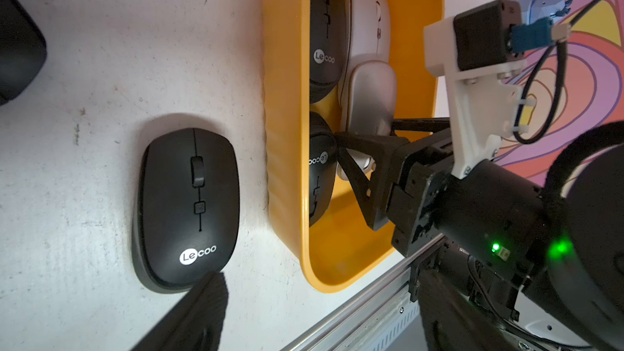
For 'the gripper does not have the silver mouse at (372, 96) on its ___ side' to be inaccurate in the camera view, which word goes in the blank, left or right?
right
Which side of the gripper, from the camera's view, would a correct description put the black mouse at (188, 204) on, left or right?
left
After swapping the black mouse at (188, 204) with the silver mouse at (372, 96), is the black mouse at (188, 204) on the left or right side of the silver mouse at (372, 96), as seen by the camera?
right
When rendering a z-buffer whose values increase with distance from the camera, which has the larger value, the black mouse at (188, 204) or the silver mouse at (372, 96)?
the silver mouse
